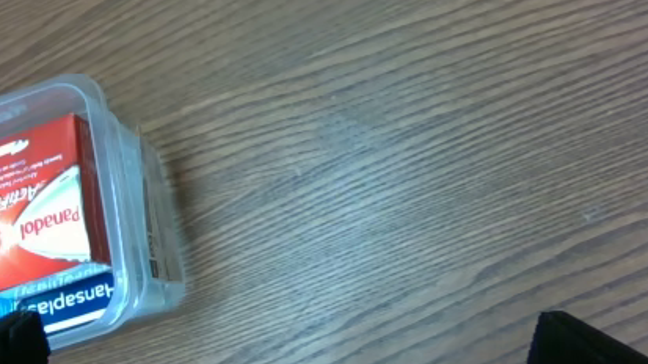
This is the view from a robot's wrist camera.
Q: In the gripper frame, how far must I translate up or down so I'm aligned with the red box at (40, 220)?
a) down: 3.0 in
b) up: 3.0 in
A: a)
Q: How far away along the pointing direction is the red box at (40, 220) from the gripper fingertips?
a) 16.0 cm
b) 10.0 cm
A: a)
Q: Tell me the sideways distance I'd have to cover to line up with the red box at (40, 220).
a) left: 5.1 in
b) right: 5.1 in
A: a)
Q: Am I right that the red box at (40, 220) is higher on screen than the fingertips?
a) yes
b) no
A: a)
